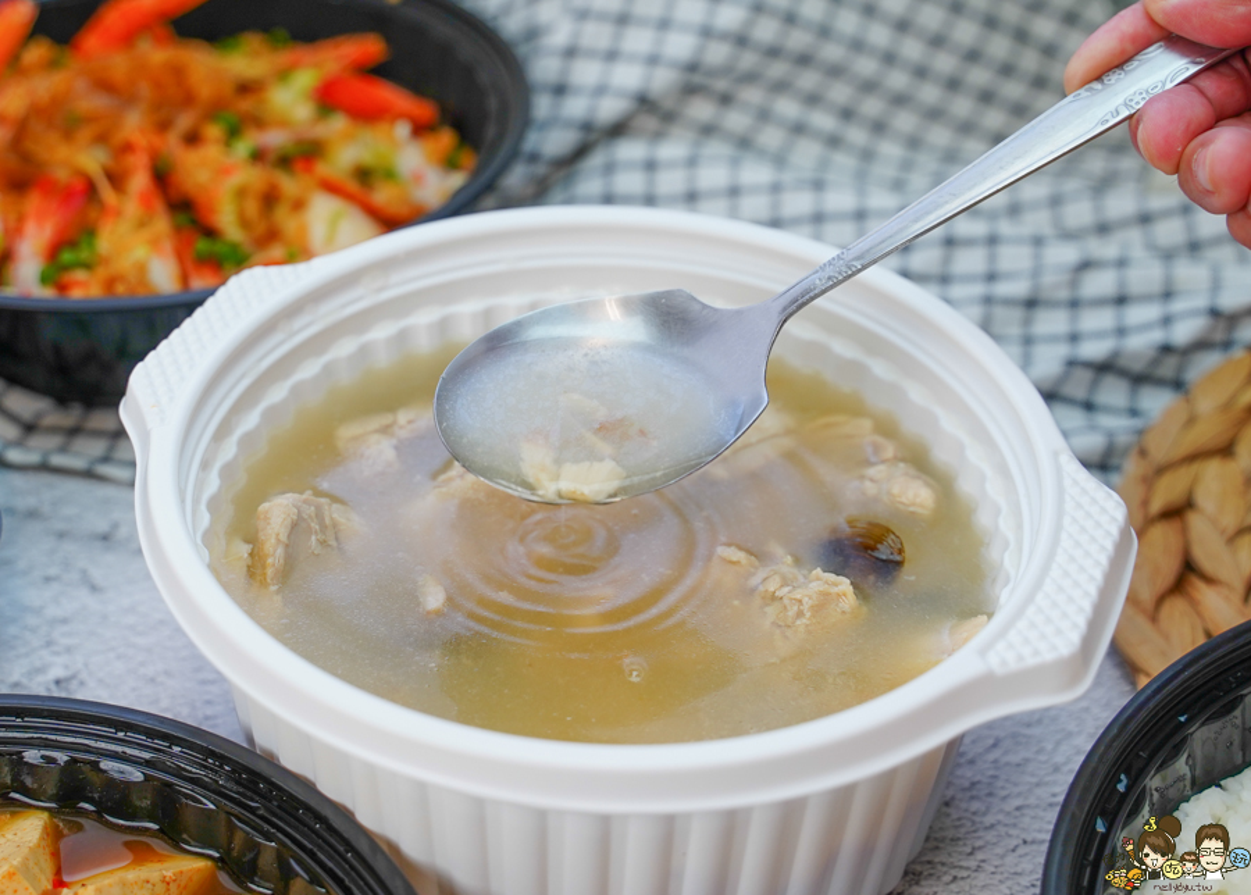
(1) Determine the length of the clear soup broth. Report lengths in centimeters.
Solution: 16.2 cm
(2) Which is closest to the camera between the bowl handle at pixel (1072, 595) and the metal spoon?
Solution: the bowl handle
(3) How far apart are the metal spoon at pixel (701, 353) and the spoon handle at pixel (1012, 160) in real space, point to point, in centimeters?
Solution: 7.8 cm
